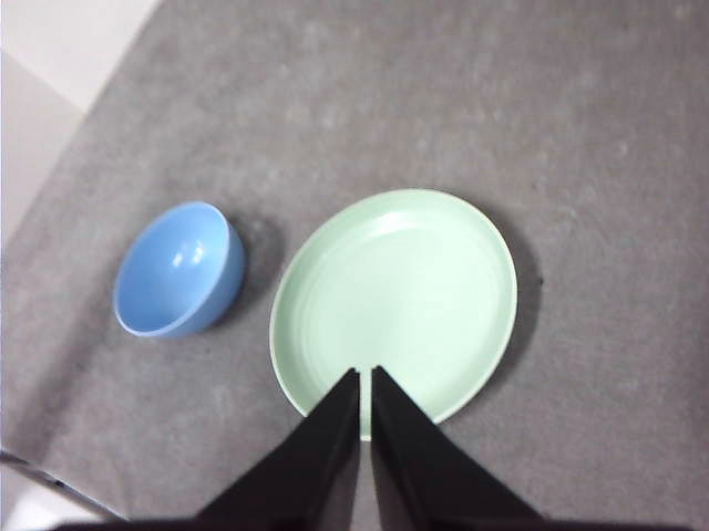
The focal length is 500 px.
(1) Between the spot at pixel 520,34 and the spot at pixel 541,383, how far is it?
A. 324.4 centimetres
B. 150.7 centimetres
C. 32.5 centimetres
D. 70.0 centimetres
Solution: C. 32.5 centimetres
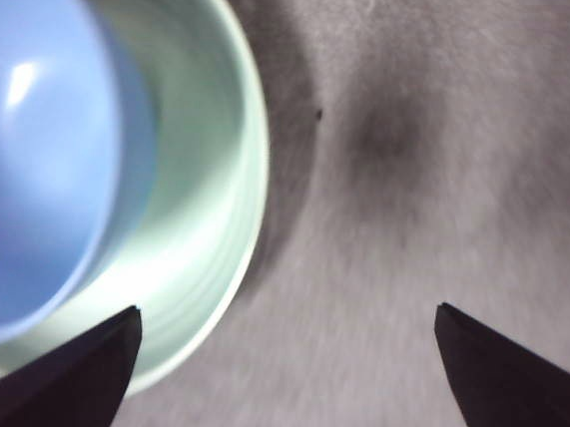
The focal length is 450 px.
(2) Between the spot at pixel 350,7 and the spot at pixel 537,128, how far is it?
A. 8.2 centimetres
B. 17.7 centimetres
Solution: A. 8.2 centimetres
